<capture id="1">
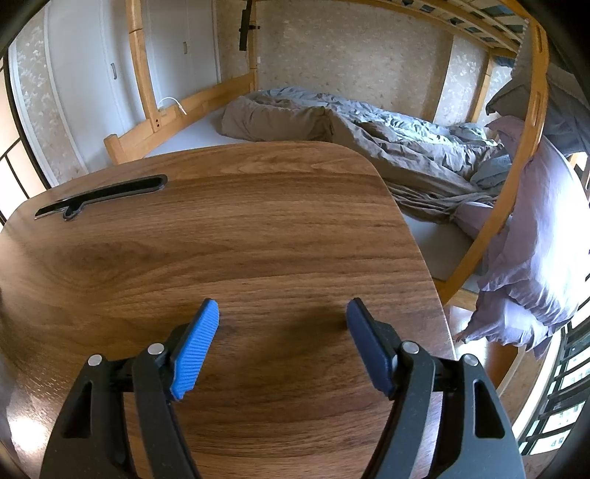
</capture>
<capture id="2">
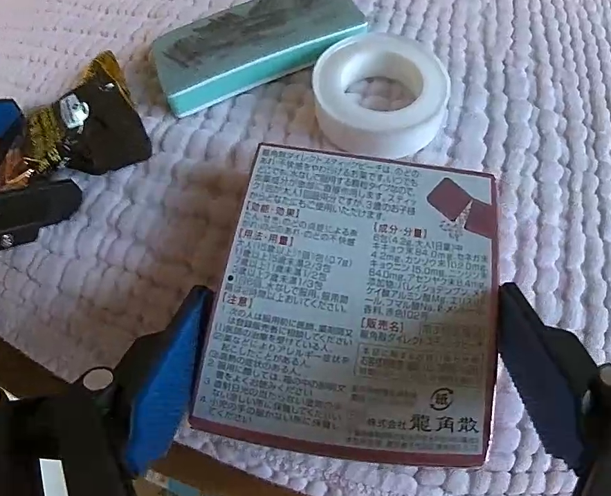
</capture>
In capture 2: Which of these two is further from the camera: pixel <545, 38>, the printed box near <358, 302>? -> Pixel <545, 38>.
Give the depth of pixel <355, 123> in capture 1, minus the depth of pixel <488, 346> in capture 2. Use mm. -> 758 millimetres.
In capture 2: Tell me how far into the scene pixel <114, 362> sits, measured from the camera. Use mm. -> Approximately 116 millimetres.
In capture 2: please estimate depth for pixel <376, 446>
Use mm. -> Approximately 87 millimetres.
